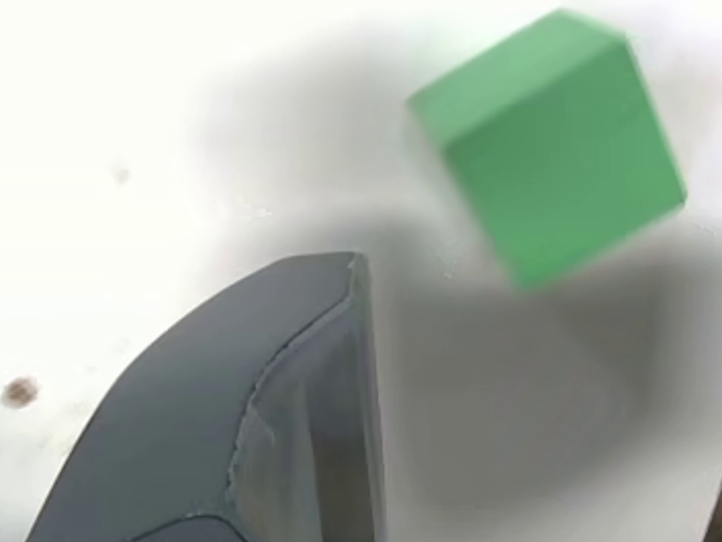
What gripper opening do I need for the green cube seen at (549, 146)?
My estimate is 0.040 metres.
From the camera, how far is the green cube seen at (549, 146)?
The green cube seen at (549, 146) sits about 0.155 metres away.
